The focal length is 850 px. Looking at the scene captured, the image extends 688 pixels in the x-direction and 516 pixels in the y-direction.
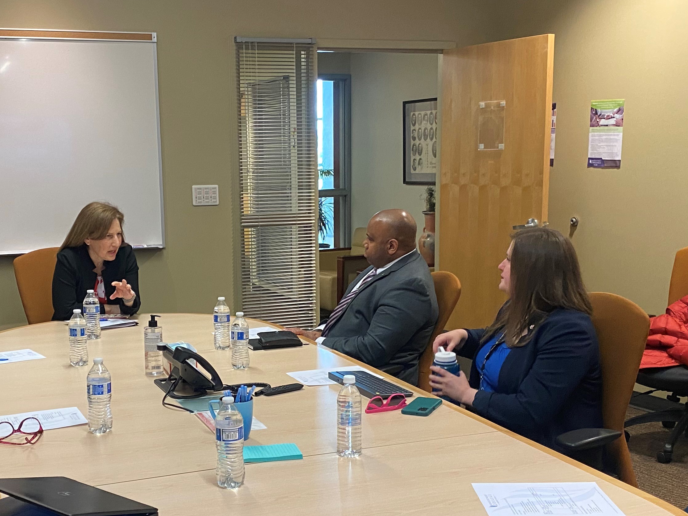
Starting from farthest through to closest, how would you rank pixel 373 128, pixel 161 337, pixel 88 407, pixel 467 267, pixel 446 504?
pixel 373 128
pixel 467 267
pixel 161 337
pixel 88 407
pixel 446 504

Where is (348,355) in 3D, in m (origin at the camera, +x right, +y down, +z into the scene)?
(0.01, 0.38, 3.29)

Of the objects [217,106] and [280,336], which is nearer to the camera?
[280,336]

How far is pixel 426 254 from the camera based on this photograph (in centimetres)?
709

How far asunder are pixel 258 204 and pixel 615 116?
216cm

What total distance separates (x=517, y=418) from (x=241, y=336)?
3.30 ft

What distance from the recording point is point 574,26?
5378mm

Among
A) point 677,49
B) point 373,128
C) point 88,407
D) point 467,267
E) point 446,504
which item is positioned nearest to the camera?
point 446,504

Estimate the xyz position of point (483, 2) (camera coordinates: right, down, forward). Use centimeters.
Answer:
(91, -168, 587)

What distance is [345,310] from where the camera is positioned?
3562 mm

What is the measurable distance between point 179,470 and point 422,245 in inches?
210

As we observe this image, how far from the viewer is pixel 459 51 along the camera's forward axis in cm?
576

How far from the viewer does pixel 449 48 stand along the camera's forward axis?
582 centimetres

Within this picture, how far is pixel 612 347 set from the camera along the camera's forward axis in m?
2.53

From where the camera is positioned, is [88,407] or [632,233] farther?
[632,233]

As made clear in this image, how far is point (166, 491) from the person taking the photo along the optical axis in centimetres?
180

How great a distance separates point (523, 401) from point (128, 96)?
328cm

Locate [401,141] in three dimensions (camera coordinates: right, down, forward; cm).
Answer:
(53, -110, 827)

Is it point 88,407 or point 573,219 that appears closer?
point 88,407

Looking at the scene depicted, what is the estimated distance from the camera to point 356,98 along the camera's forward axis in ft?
29.7

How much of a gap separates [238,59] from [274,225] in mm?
1027

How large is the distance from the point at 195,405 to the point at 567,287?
1.16 m

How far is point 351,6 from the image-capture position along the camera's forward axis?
545 cm
